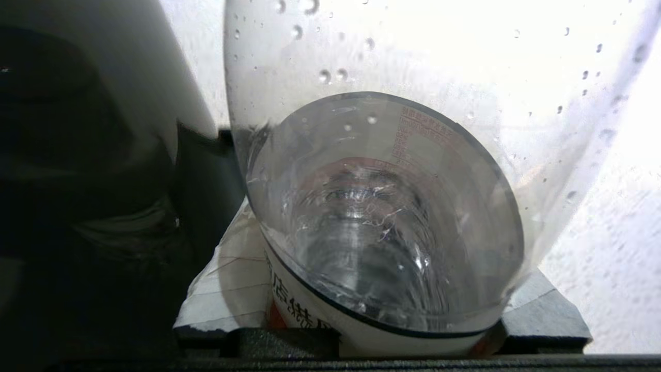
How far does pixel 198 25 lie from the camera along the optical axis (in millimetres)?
303

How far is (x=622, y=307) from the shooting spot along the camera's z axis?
0.592ft

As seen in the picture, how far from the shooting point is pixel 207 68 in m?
0.281

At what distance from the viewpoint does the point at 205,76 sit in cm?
28.0

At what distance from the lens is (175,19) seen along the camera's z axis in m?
0.308

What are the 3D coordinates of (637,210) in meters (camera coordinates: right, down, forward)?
(0.198, 0.012, 0.211)

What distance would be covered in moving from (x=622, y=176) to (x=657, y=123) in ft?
0.222

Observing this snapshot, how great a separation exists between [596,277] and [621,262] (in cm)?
2.1

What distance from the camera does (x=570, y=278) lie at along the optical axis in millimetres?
188

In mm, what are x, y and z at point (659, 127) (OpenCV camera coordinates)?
(247, -48, 245)

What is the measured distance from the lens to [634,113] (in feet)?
0.824

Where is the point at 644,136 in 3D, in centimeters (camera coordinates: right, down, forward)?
(23.2, -4.1, 24.1)

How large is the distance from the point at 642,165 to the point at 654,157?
0.014 meters

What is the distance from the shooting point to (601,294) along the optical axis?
0.184 metres

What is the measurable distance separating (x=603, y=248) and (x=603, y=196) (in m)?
0.039

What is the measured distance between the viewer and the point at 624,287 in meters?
0.186
